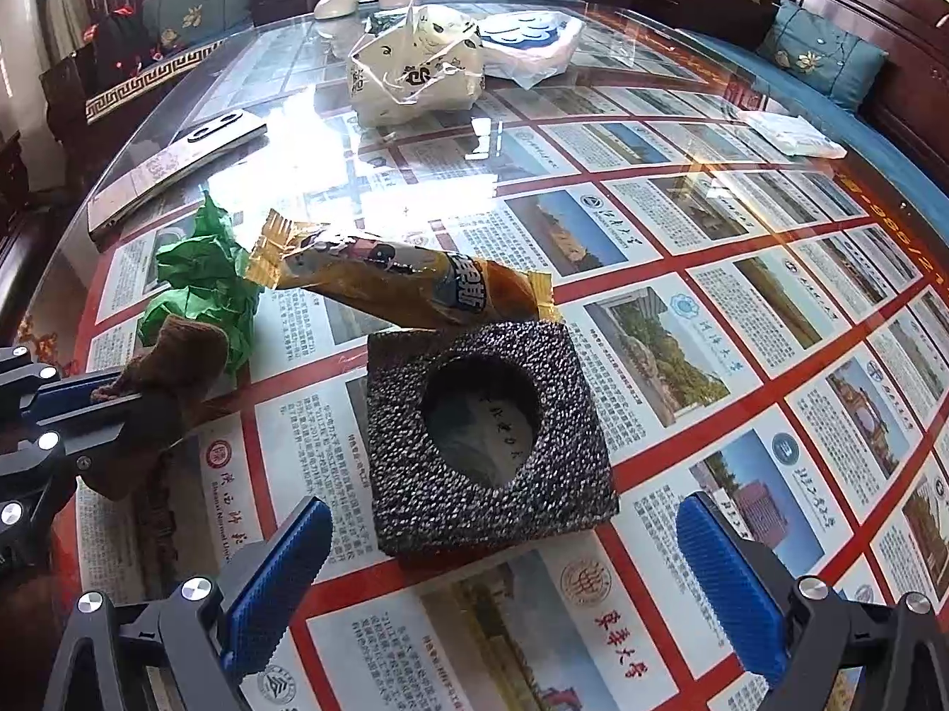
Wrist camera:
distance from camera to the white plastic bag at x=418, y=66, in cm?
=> Maybe 24.4 centimetres.
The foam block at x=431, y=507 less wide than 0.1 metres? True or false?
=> true
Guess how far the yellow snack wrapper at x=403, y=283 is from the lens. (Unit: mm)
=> The yellow snack wrapper at x=403, y=283 sits about 132 millimetres away.
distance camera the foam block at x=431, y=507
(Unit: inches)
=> Close to 4.2 inches.
